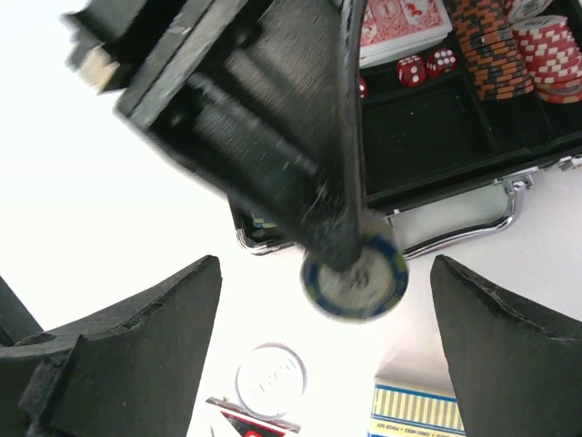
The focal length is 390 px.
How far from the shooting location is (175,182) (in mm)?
330

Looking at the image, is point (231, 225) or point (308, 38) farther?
point (231, 225)

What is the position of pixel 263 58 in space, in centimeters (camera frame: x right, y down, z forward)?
(-0.8, -4.5, 11.0)

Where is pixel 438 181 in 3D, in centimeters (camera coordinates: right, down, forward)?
(10.2, -2.5, 26.2)

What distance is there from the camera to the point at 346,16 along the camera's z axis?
3.84 inches

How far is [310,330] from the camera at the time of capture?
0.962 ft

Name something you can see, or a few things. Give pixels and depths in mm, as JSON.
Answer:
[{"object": "case", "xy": [478, 137], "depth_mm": 288}, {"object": "red card deck", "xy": [396, 23], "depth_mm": 297}]

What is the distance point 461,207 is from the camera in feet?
0.959

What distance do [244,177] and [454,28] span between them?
0.837ft

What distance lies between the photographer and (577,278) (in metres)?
0.272

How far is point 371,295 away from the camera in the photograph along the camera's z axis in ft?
0.478

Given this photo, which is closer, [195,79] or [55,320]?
[195,79]

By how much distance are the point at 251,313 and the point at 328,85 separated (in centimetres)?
22.4

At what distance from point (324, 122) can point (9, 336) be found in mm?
337

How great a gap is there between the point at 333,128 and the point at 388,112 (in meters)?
0.211

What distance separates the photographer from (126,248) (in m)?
0.325

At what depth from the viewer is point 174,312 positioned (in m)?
0.106

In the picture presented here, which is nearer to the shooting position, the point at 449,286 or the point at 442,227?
the point at 449,286
